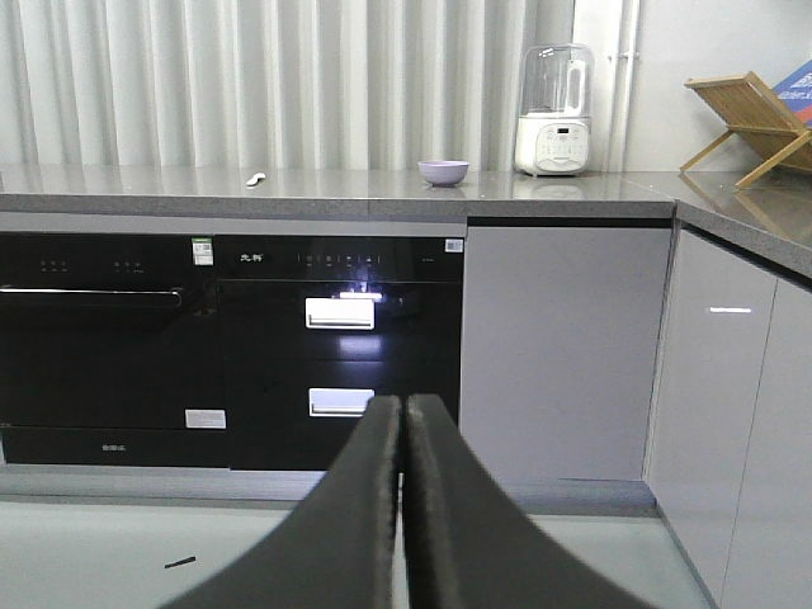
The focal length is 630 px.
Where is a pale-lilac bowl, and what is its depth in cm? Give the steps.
Pixel: (443, 170)
Opposite edges: (420, 173), (466, 173)
Span in the image = 466 - 420 = 46 px
True span ~ 11.6 cm
Distance = focal length * true span / span in the image = 630 * 11.6 / 46 = 158.9 cm
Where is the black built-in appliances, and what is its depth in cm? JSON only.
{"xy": [229, 343], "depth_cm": 155.6}
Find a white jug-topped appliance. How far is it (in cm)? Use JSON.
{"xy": [556, 112], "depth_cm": 182.7}
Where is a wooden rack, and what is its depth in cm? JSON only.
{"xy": [749, 121], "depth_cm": 172.0}
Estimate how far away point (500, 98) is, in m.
1.99
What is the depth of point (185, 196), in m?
1.45
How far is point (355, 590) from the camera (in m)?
0.06
